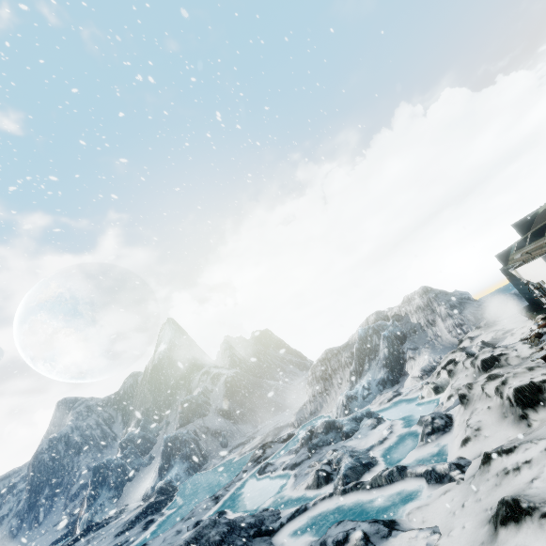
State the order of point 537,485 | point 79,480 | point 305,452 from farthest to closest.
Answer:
point 79,480 → point 305,452 → point 537,485

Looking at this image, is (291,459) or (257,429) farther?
(257,429)

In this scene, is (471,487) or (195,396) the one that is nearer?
(471,487)

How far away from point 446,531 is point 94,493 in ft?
182

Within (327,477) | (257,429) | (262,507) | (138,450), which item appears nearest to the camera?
(327,477)

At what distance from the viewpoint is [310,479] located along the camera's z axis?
1326 cm

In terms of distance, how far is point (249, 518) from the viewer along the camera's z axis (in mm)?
11455

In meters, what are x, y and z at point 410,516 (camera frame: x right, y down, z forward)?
(3.53, 6.32, 7.61)

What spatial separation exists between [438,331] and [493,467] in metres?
19.9

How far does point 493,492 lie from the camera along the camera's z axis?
5964mm

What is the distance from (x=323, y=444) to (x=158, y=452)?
44301 mm

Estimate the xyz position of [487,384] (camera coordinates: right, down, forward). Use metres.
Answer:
(7.44, 3.95, 10.54)

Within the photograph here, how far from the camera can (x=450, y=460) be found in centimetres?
924

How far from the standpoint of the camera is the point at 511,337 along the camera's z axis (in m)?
15.4

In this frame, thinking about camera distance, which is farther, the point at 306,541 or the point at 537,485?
the point at 306,541

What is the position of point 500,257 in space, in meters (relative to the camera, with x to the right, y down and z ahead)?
(14.93, -0.88, 20.30)

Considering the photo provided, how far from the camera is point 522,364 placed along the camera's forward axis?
11.5 m

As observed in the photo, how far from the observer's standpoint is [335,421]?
18453 mm

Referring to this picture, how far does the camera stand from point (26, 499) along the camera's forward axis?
7141 centimetres

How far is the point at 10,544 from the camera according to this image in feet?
209

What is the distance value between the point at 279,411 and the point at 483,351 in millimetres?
41212

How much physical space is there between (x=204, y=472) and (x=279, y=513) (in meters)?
28.2

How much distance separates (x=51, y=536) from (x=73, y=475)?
22.7 m
